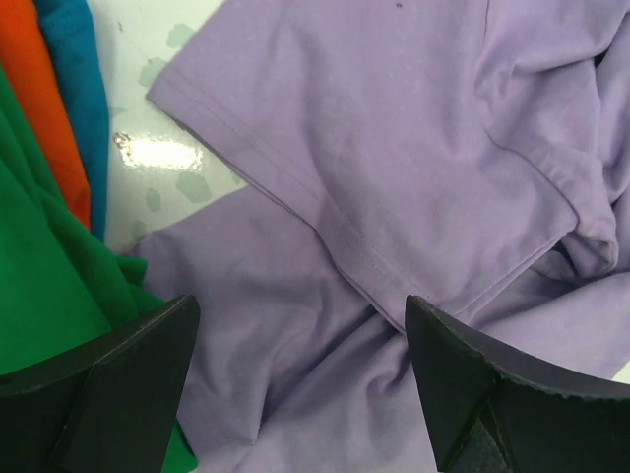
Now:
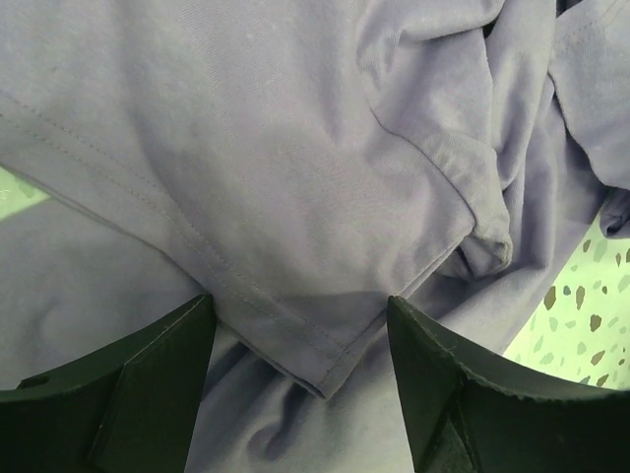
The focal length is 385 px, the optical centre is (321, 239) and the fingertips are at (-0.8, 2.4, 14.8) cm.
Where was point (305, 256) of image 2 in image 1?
[424, 237]
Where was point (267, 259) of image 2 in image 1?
[394, 236]
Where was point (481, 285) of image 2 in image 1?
[586, 283]
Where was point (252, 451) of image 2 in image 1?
[370, 391]
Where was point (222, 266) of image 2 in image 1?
[361, 240]
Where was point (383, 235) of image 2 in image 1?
[491, 226]
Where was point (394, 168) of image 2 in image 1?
[503, 175]
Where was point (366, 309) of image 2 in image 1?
[473, 286]
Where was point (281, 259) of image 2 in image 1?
[405, 238]
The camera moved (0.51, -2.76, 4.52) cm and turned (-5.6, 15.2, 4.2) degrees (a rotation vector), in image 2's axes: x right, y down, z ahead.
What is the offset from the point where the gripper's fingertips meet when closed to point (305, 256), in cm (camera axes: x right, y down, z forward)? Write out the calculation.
In image 1: (424, 237)
Lens distortion: small
With the camera's turn undone = (424, 237) rotated by (5.6, -15.2, -4.2) degrees = (318, 196)
Parallax in y = 196 - 256 = -60 px
Pixels from centre = 196 - 239 = -43 px
Depth = (focal length * move down - pixels from centre * move ahead) / parallax = (385 * (-2.76) - (-43) * 4.52) / (-60) = (-1062.6 - (-194.36)) / (-60) = -868.24 / (-60) = 14.5 cm
Right of the camera = (x - centre x) * depth / focal length = (305 - 321) * 14.5 / 385 = -0.6 cm
Down from the camera = (y - centre y) * depth / focal length = (256 - 239) * 14.5 / 385 = 0.6 cm
Offset = (right, down, depth) - fingertips = (-0.6, 0.6, 14.5) - (-0.8, 2.4, 14.8) = (0.2, -1.8, -0.3) cm
Would closing now pinch that exact spot? maybe
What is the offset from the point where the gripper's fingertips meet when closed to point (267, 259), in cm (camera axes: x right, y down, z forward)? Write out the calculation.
In image 1: (394, 236)
Lens distortion: small
With the camera's turn undone = (394, 236) rotated by (5.6, -15.2, -4.2) degrees = (289, 197)
Parallax in y = 197 - 259 = -62 px
Pixels from centre = 197 - 239 = -42 px
Depth = (focal length * move down - pixels from centre * move ahead) / parallax = (385 * (-2.76) - (-42) * 4.52) / (-62) = (-1062.6 - (-189.84)) / (-62) = -872.76 / (-62) = 14.1 cm
Right of the camera = (x - centre x) * depth / focal length = (267 - 321) * 14.1 / 385 = -2.0 cm
Down from the camera = (y - centre y) * depth / focal length = (259 - 239) * 14.1 / 385 = 0.7 cm
Offset = (right, down, depth) - fingertips = (-2.0, 0.7, 14.1) - (-0.8, 2.4, 14.8) = (-1.2, -1.7, -0.7) cm
Would closing now pinch that exact spot? maybe
